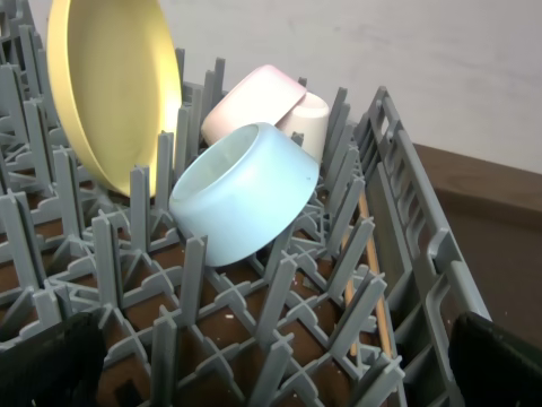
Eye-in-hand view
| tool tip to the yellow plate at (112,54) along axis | 9.7 inches |
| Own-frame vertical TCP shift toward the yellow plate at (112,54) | up |
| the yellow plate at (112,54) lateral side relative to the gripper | left |
